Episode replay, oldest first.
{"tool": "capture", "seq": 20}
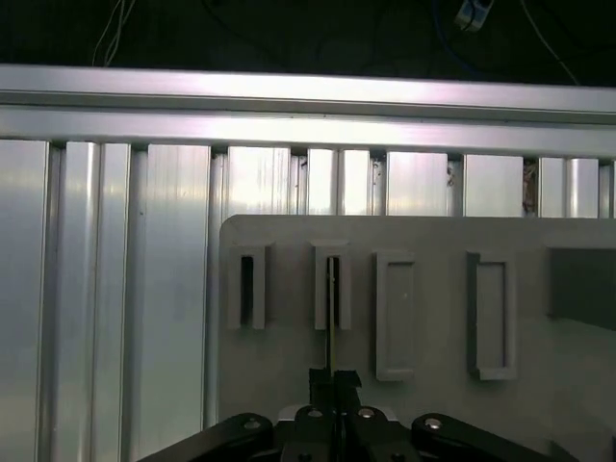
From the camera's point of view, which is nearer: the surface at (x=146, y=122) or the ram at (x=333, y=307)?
the ram at (x=333, y=307)

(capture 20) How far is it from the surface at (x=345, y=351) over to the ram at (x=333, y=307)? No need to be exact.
32mm

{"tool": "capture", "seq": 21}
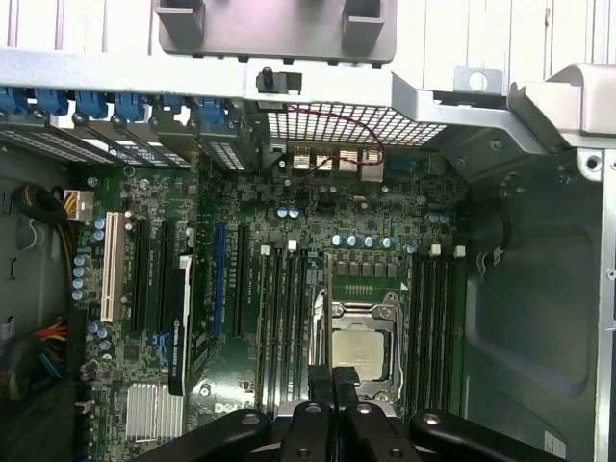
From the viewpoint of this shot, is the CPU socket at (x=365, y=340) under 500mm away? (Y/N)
Y

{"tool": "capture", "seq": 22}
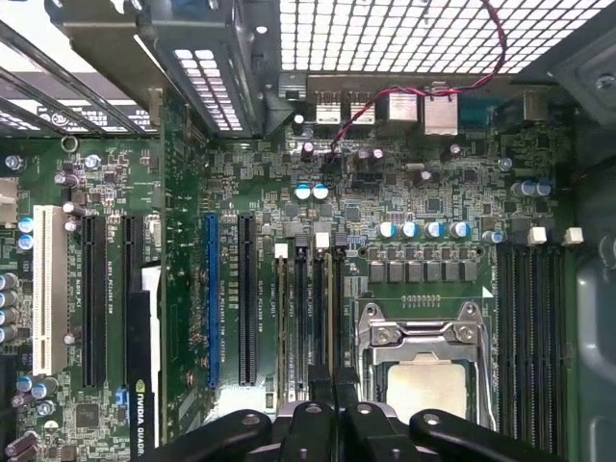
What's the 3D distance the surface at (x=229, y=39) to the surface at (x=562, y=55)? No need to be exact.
139mm

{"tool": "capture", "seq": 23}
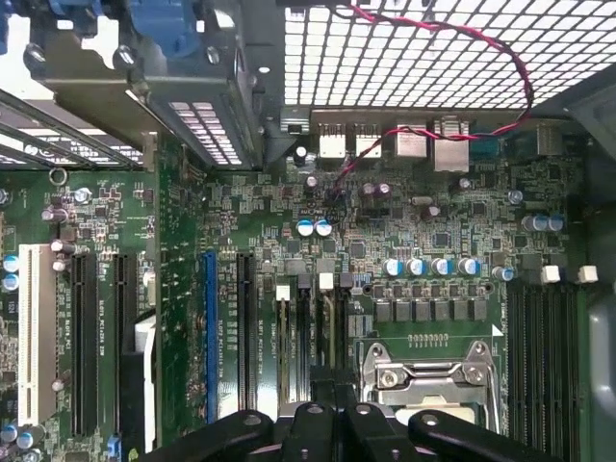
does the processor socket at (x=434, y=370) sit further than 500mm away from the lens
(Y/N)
N

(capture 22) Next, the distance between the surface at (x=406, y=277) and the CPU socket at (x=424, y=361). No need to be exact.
46mm

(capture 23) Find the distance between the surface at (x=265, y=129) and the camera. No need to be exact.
185mm

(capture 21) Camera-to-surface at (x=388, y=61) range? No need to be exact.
336mm

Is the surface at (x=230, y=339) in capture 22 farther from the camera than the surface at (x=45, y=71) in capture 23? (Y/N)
Y

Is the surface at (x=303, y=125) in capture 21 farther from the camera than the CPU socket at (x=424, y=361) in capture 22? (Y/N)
Y

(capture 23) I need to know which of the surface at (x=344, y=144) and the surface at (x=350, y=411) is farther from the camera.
the surface at (x=344, y=144)

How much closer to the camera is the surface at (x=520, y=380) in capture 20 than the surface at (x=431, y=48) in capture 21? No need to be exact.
158mm

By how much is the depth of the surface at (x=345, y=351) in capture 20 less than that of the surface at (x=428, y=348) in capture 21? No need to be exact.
133mm

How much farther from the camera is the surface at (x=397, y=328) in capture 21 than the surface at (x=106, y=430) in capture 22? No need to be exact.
109mm

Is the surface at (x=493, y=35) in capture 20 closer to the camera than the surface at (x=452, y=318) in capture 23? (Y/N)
N

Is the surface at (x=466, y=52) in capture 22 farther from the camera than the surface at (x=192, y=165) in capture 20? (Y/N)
N

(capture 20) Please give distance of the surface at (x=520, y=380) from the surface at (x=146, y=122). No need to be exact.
224mm

